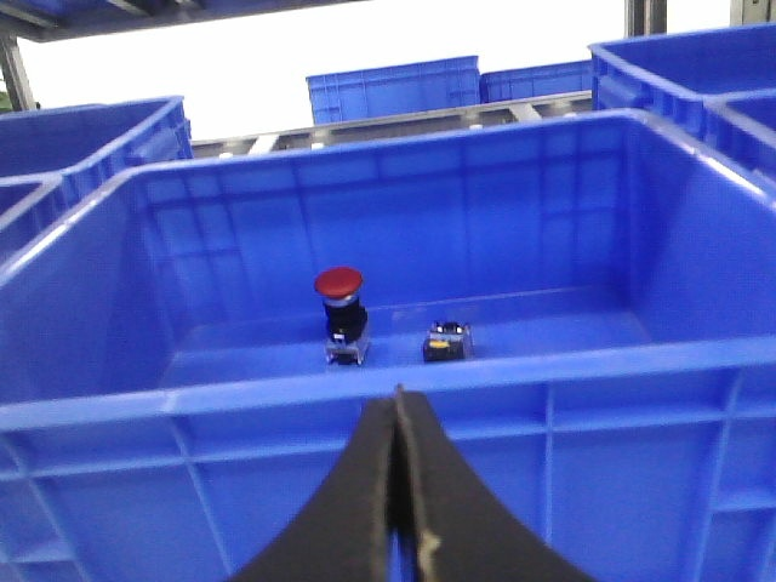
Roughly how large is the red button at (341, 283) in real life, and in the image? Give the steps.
True size ≈ 3.6 cm
Edges: (315, 283), (361, 283)
Size in pixels = 361 − 315 = 46 px
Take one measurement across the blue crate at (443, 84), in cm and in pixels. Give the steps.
True size ≈ 38.5 cm
Edges: (310, 100), (478, 79)
Size in pixels = √((478 − 310)² + (100 − 79)²) = 169 px
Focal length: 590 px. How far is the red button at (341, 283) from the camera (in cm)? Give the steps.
Depth = focal length × true size ÷ size in pixels = 590 × 3.6 ÷ 46 = 46.2 cm
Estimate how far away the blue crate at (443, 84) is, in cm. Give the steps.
Depth = focal length × true size ÷ size in pixels = 590 × 38.5 ÷ 169 = 134.4 cm
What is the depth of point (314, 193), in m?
0.491
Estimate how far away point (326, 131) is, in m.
1.074
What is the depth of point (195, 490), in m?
0.233
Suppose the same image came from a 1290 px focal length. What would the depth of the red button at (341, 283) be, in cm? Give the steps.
Depth = focal length × true size ÷ size in pixels = 1290 × 3.6 ÷ 46 = 101.0 cm
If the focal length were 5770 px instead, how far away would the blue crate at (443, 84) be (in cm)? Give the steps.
Depth = focal length × true size ÷ size in pixels = 5770 × 38.5 ÷ 169 = 1314.5 cm
